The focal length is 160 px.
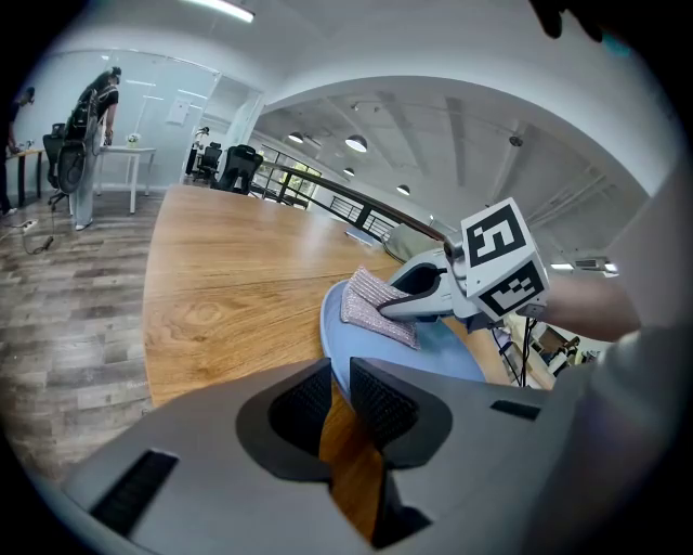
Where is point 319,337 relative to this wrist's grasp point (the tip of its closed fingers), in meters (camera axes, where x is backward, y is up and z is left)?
(-0.055, -0.010, 0.033)

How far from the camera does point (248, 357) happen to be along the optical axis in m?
0.112

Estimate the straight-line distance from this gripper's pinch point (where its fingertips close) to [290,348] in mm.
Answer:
64

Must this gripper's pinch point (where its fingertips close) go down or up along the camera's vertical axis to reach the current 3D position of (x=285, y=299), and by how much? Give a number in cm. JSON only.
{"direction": "up", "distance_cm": 2.7}

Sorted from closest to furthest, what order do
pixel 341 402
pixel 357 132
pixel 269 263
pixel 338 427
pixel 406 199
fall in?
pixel 338 427 → pixel 341 402 → pixel 269 263 → pixel 357 132 → pixel 406 199

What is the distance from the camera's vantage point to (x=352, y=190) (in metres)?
1.218

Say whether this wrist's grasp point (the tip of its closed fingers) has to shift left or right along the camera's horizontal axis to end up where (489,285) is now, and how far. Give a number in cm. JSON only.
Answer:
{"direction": "right", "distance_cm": 10.2}

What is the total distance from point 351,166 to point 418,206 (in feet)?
10.244

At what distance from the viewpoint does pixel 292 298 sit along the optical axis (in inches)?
7.76

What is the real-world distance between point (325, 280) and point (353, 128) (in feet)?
20.232

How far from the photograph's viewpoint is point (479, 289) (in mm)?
105

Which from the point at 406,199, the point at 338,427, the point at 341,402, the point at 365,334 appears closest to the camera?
the point at 338,427

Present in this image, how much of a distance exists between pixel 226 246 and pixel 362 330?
23.4cm

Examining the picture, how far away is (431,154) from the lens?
383.8 centimetres

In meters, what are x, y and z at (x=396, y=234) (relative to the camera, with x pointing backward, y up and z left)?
(-0.789, 0.218, -0.269)

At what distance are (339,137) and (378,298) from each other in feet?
22.849

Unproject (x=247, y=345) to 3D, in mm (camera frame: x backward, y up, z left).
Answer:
(-119, -57, 80)

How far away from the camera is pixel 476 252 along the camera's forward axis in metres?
0.120

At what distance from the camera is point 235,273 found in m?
0.183

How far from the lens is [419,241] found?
2.360 ft

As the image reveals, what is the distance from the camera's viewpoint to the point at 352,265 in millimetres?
405

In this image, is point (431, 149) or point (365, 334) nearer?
point (365, 334)

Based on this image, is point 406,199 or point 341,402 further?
point 406,199

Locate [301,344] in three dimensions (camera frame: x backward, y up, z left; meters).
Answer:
(-0.148, -0.064, 0.040)

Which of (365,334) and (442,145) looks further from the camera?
(442,145)

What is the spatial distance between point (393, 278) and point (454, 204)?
6767mm

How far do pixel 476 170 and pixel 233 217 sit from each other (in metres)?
5.787
